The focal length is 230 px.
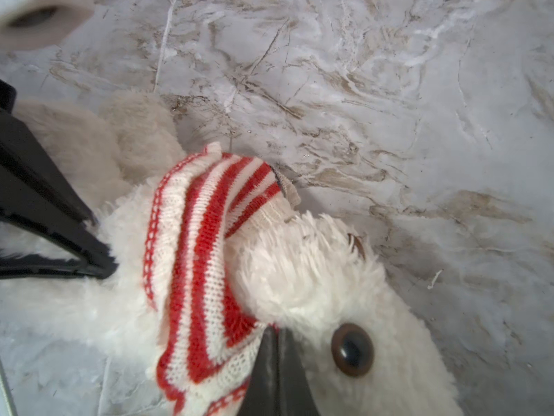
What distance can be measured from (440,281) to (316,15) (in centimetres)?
30.0

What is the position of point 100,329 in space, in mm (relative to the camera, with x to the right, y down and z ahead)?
(-90, 58, 121)

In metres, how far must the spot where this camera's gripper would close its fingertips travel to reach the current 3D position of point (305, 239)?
0.04

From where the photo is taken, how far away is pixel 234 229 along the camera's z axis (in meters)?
0.11

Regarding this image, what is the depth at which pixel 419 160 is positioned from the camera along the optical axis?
214 millimetres

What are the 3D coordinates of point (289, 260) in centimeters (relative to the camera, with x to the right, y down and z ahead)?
(0.5, 2.0, 9.7)

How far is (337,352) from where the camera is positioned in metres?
0.08

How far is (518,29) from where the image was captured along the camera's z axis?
0.25 m

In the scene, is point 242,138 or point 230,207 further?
point 242,138

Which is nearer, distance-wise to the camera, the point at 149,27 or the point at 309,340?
the point at 309,340

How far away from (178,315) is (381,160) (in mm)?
201

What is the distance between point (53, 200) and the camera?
11.2 cm

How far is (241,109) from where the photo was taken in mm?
250

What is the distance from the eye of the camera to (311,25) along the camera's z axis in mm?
277

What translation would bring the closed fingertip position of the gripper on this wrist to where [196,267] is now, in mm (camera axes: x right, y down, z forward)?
(-33, -26, 3)

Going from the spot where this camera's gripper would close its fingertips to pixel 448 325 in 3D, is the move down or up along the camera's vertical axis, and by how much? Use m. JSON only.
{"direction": "down", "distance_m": 0.032}

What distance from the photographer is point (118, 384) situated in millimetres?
182

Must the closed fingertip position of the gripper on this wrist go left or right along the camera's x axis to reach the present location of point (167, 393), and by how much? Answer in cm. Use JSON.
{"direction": "left", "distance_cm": 4.4}

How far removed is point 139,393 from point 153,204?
0.15m

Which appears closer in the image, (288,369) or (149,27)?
(288,369)

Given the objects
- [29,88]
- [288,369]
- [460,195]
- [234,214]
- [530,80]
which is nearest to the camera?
[288,369]

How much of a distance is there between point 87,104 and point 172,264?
277 millimetres

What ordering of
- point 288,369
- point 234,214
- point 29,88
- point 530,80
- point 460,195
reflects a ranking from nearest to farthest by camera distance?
1. point 288,369
2. point 234,214
3. point 460,195
4. point 530,80
5. point 29,88

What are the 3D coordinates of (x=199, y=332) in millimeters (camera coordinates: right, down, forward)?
(-30, 46, 92)

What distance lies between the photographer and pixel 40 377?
0.619 ft

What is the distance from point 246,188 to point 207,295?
0.05 m

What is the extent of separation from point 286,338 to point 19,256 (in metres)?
0.13
